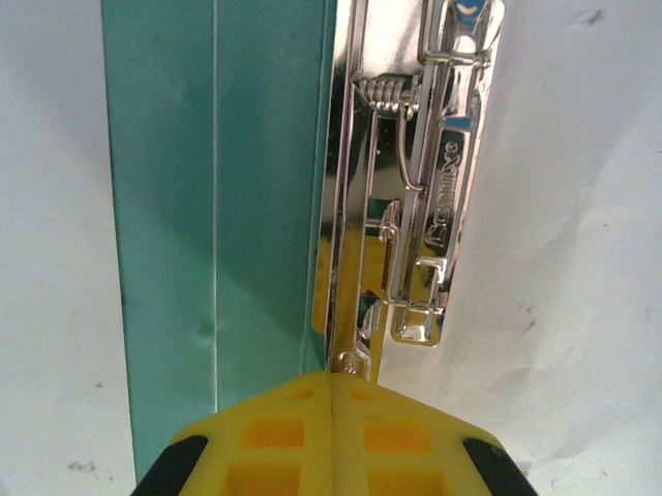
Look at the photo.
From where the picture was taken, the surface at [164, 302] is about 87 millimeters away.
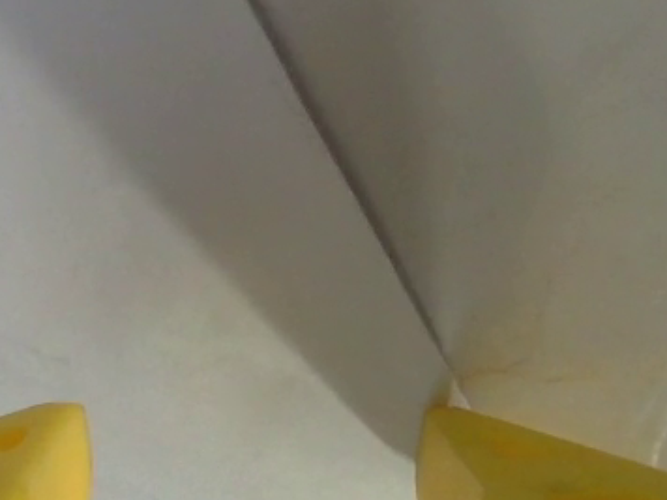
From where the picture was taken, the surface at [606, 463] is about 80 millimeters away.
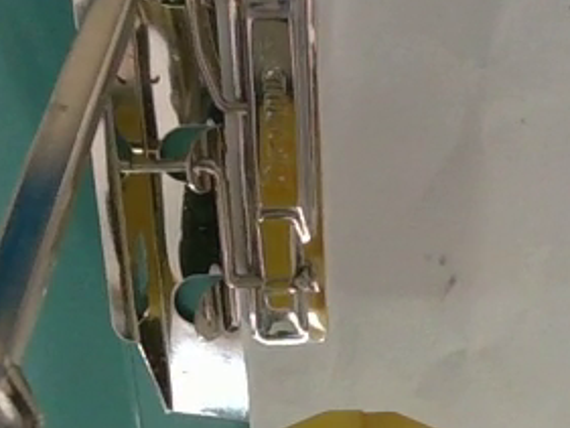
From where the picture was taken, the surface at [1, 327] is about 79 millimeters away.
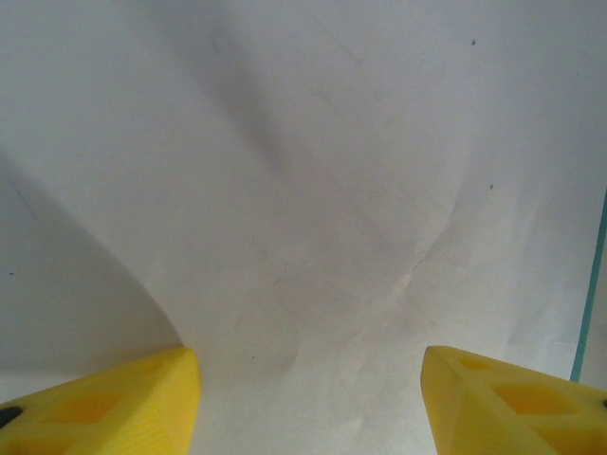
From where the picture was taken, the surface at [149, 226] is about 85 millimeters away.
